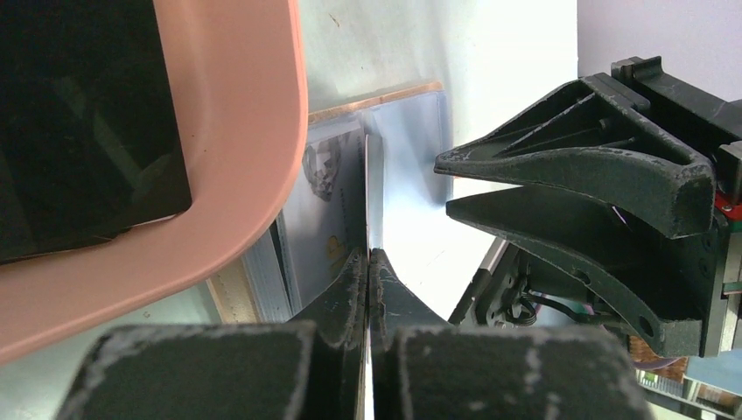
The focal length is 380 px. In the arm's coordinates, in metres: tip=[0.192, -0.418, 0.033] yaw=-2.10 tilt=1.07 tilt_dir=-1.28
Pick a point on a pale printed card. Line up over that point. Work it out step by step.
Pale printed card: at (325, 206)
Going straight down, the gripper lands at: (339, 249)
Gap right in the picture ≈ -0.012 m
Gap up in the picture ≈ 0.021 m
Picture right, in the arm's axes = (cos(yaw), sin(yaw)) = (cos(-2.10), sin(-2.10)) = (-0.505, -0.863)
Picture up, in the arm's axes = (-sin(yaw), cos(yaw)) = (0.863, -0.505)
Move = gap right * picture right + gap up * picture up = -0.012 * (-0.505, -0.863) + 0.021 * (0.863, -0.505) = (0.024, 0.000) m
Goal = tip + move = (0.192, -0.418) + (0.024, 0.000) = (0.216, -0.418) m
Distance to move = sqrt(0.024^2 + 0.000^2) = 0.024 m
Lined up before the move (within 0.02 m)? 0.024 >= 0.02, so no
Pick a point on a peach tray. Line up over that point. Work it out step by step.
Peach tray: at (254, 131)
Going straight down, the gripper lands at: (339, 249)
Gap right in the picture ≈ -0.052 m
Gap up in the picture ≈ 0.048 m
Picture right, in the arm's axes = (cos(yaw), sin(yaw)) = (cos(-2.10), sin(-2.10)) = (-0.505, -0.863)
Picture up, in the arm's axes = (-sin(yaw), cos(yaw)) = (0.863, -0.505)
Move = gap right * picture right + gap up * picture up = -0.052 * (-0.505, -0.863) + 0.048 * (0.863, -0.505) = (0.068, 0.021) m
Goal = tip + move = (0.192, -0.418) + (0.068, 0.021) = (0.260, -0.397) m
Distance to move = sqrt(0.068^2 + 0.021^2) = 0.071 m
Lined up before the move (within 0.02 m)? 0.071 >= 0.02, so no
